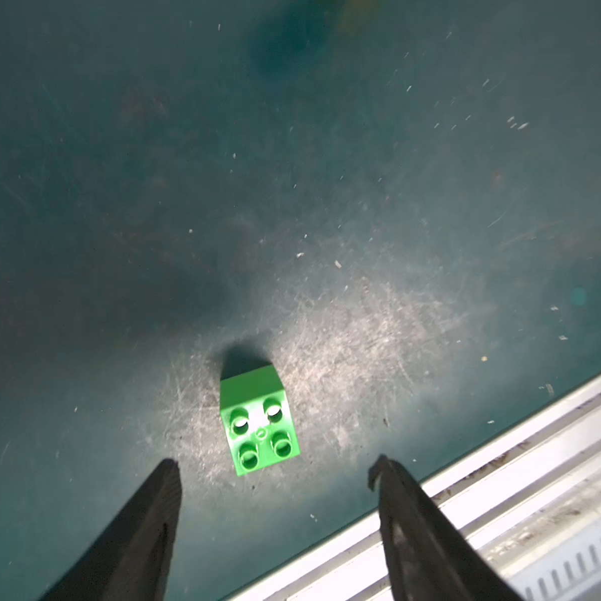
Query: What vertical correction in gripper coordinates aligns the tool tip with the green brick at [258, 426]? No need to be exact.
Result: Shift 3cm down.
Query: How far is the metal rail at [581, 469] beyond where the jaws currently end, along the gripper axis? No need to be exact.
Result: 9cm ahead.
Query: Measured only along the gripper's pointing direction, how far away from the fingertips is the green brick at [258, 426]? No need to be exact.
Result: Approximately 5cm.
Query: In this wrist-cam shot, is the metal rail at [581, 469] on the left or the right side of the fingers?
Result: Confirmed: right.
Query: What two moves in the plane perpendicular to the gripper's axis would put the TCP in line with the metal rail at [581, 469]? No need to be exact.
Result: Move the gripper 21cm right and 11cm down.
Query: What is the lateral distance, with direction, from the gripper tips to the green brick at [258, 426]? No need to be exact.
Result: Around 1cm left.
